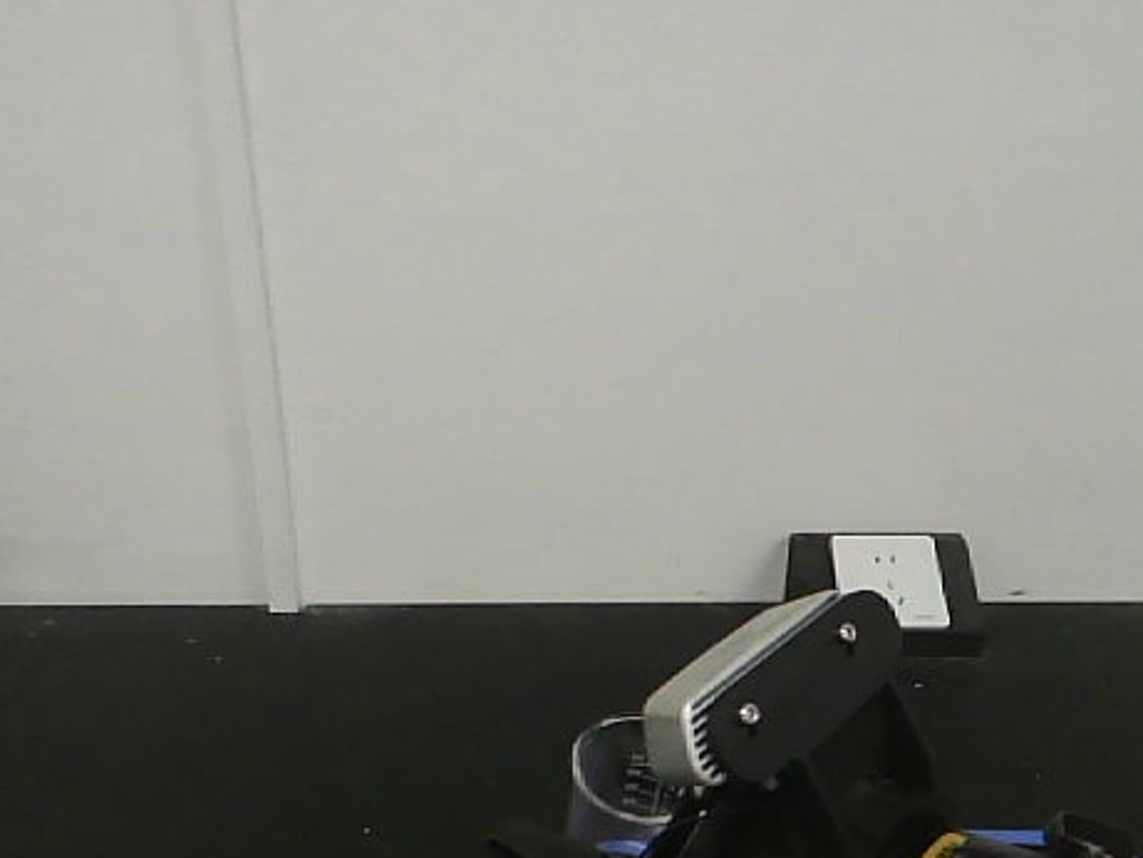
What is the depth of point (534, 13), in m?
0.87
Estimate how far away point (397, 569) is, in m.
1.06
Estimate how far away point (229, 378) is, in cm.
97.9
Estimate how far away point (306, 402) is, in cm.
98.9
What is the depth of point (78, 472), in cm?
102.4
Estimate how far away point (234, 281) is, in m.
0.94
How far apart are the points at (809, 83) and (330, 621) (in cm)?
57.9
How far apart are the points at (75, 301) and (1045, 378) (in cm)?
77.8
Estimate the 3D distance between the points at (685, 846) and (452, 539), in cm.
69.2
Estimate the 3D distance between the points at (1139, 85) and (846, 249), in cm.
23.8
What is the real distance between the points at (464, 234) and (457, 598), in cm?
31.5
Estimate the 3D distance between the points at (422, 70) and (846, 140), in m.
0.32
